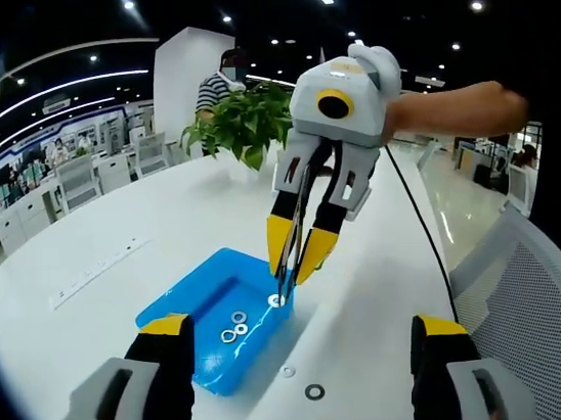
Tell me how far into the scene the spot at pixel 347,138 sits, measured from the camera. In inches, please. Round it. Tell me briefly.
7 in.

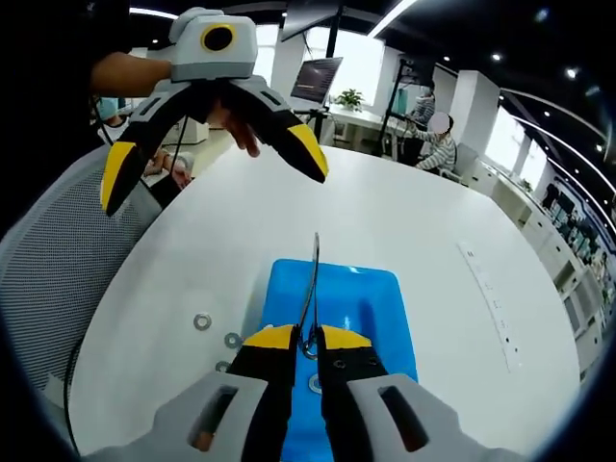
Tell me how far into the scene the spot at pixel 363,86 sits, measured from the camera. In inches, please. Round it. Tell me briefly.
121 in.

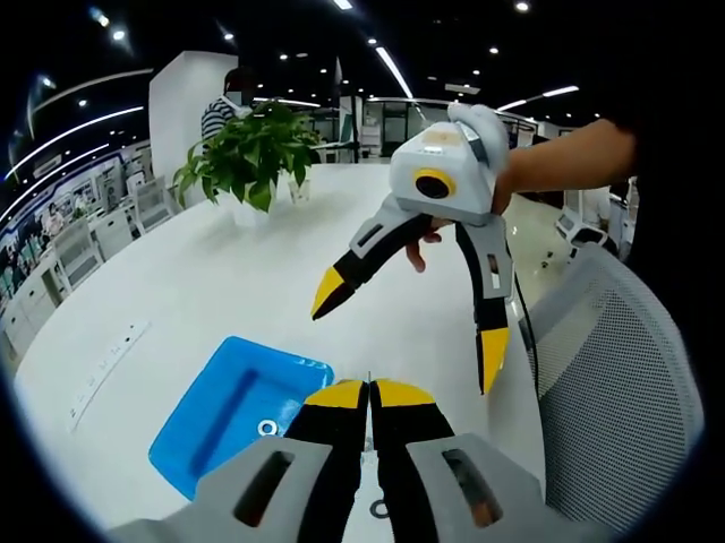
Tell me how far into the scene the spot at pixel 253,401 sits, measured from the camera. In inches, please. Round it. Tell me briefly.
8 in.

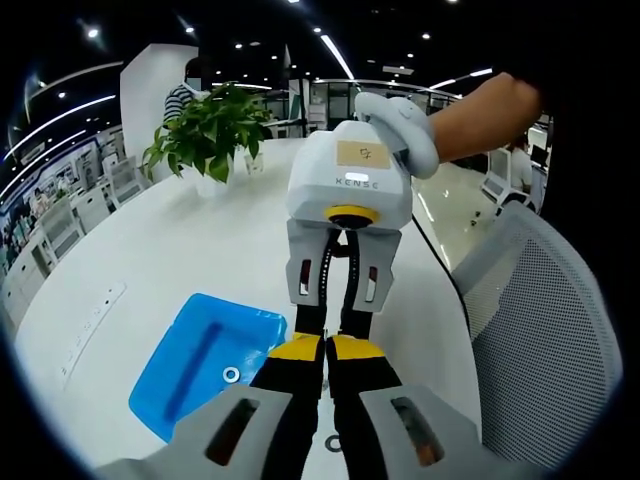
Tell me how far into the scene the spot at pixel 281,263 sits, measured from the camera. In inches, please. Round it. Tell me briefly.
13 in.

